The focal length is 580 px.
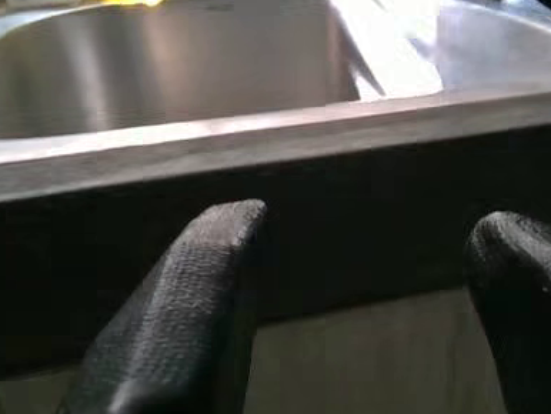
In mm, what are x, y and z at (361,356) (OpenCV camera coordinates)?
(44, 75, 293)

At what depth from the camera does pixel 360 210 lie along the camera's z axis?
23.5 cm

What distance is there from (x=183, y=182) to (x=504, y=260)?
0.148 metres

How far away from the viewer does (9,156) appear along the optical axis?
9.85 inches

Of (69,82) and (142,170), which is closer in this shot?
(142,170)

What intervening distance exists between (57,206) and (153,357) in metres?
0.166

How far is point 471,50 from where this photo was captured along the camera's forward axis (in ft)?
1.762

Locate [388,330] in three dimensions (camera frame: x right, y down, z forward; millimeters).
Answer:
(56, 61, 286)

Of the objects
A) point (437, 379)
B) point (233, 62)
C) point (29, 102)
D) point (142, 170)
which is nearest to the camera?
point (142, 170)

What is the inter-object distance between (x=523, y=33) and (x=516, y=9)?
34 mm

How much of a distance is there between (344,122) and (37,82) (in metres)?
0.409

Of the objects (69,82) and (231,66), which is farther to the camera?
(231,66)

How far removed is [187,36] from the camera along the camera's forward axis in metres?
0.676

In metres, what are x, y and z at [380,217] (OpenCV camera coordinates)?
(0.044, 0.005, 0.239)

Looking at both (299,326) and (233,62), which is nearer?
(299,326)

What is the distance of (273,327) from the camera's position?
10.71 inches

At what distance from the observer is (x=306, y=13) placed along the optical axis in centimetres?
68.1

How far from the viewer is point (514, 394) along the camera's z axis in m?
0.083

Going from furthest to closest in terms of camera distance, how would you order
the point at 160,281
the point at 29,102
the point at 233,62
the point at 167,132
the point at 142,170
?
the point at 233,62 > the point at 29,102 > the point at 167,132 > the point at 142,170 > the point at 160,281

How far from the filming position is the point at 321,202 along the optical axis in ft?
0.756

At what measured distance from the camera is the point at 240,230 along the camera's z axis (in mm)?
84

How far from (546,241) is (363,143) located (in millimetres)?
150

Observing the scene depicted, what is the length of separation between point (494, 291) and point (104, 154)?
18.4 cm
